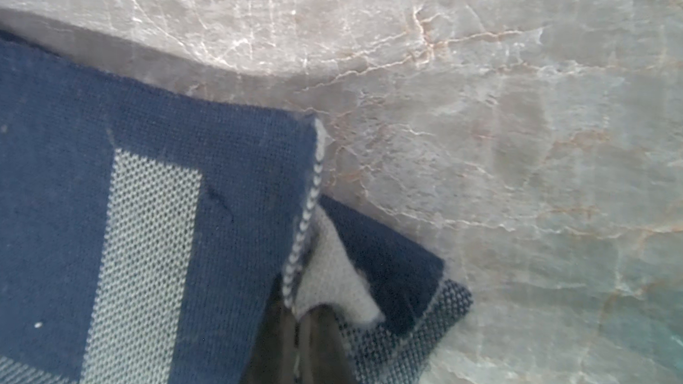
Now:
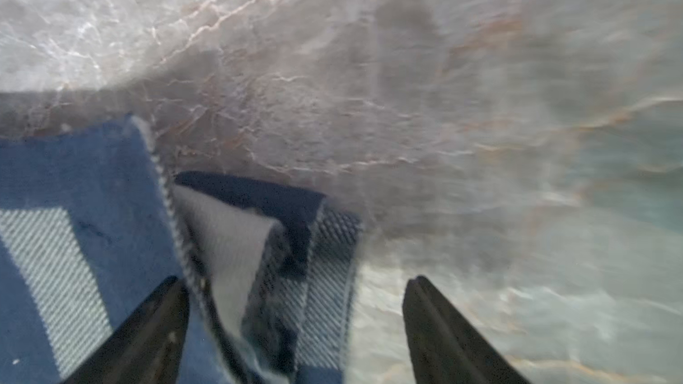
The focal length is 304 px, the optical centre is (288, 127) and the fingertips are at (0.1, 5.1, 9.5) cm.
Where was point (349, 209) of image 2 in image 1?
[449, 267]
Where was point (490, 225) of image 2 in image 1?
[569, 304]
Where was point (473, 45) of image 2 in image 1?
[571, 144]
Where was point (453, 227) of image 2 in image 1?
[536, 300]
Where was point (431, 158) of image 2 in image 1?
[526, 230]
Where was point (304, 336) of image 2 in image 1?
out of view
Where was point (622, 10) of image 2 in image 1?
[681, 145]
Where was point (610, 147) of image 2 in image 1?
[669, 252]
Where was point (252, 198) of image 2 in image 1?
[368, 241]
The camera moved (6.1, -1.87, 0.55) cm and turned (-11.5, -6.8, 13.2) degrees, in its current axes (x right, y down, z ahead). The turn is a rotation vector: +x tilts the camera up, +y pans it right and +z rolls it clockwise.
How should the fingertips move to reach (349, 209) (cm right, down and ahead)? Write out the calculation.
Match in image 1: (449, 267)
Lens distortion: small
With the camera's turn undone = (449, 267) rotated by (11.5, 6.8, -13.2) degrees = (509, 163)
Shift in x = 509 − 349 = 160 px
Pixels from centre = 509 − 288 = 221 px
Depth = (focal length × move right − pixels from centre × move ahead) / shift = (304 × 6.1 − 221 × 0.55) / 160 = (1854.4 − 121.55) / 160 = 1732.85 / 160 = 10.8 cm
Right of the camera ≈ 2.1 cm
Down from the camera ≈ 2.7 cm
From the fingertips = (right, down, depth) − fingertips = (2.1, 2.7, 10.8) − (0.1, 5.1, 9.5) = (2.0, -2.4, 1.3) cm
Is that point where the fingertips would close? no
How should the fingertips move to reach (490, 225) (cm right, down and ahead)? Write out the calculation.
Match in image 1: (569, 304)
Lens distortion: small
With the camera's turn undone = (569, 304) rotated by (11.5, 6.8, -13.2) degrees = (648, 174)
Shift in x = 648 − 490 = 158 px
Pixels from centre = 648 − 288 = 360 px
Depth = (focal length × move right − pixels from centre × move ahead) / shift = (304 × 6.1 − 360 × 0.55) / 158 = (1854.4 − 198) / 158 = 1656.4 / 158 = 10.5 cm
Right of the camera ≈ 7.0 cm
Down from the camera ≈ 3.1 cm
From the fingertips = (right, down, depth) − fingertips = (7.0, 3.1, 10.5) − (0.1, 5.1, 9.5) = (6.9, -2.0, 1.0) cm
Is that point where the fingertips would close? no
